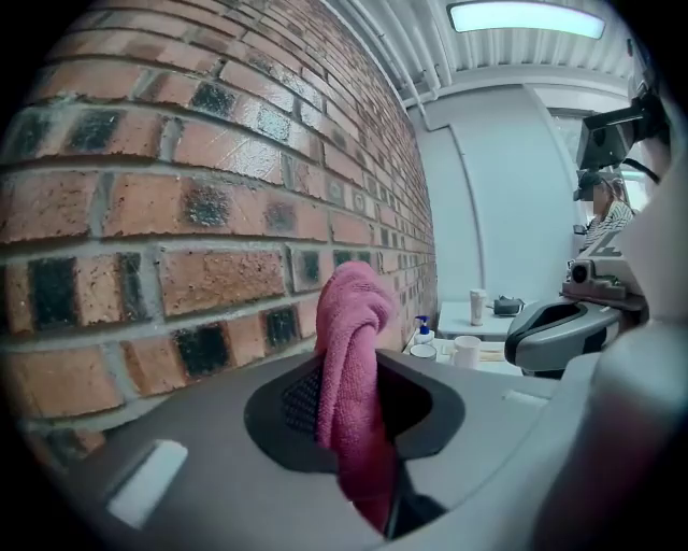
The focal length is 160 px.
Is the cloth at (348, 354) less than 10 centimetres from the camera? yes
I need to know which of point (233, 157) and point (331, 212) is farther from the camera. point (331, 212)
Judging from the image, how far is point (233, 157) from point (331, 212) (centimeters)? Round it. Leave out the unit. 15
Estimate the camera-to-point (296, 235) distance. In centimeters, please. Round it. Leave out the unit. 18
